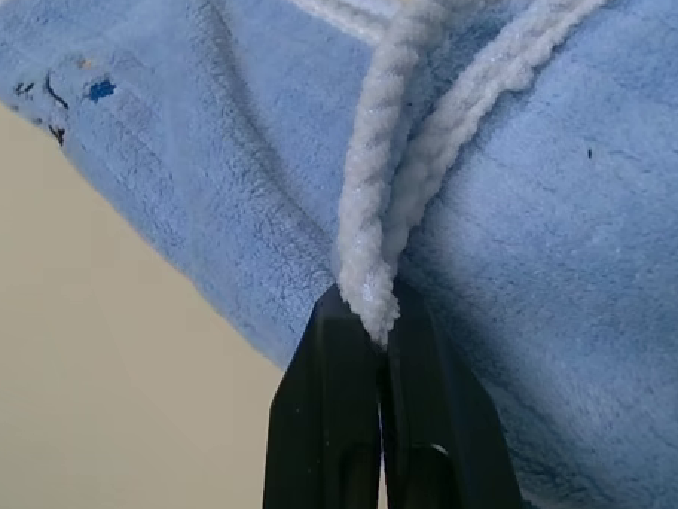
true distance point (x=534, y=159) to point (x=225, y=51):
4.4 in
nearer item, point (x=492, y=285) vs point (x=164, y=31):
point (x=492, y=285)
distance from camera to point (x=489, y=182):
5.9 in
point (x=677, y=143) observed depth:
5.6 in
point (x=210, y=331) camera range:
7.7 in
